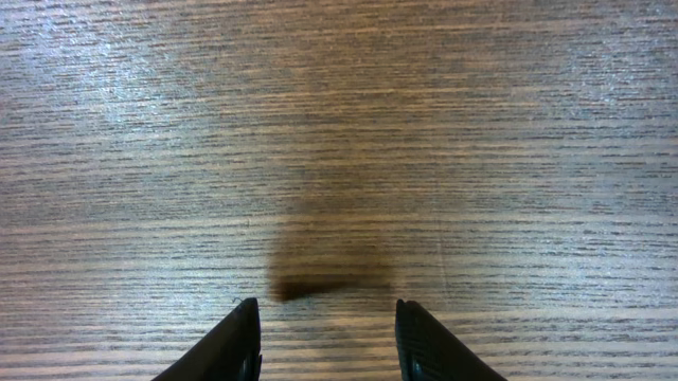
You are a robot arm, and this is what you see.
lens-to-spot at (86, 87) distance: 3.5 inches
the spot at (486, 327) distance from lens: 4.1 inches
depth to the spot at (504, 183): 3.6 inches
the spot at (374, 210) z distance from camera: 3.7 inches
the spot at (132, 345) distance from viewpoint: 4.5 inches
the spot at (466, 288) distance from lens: 3.9 inches
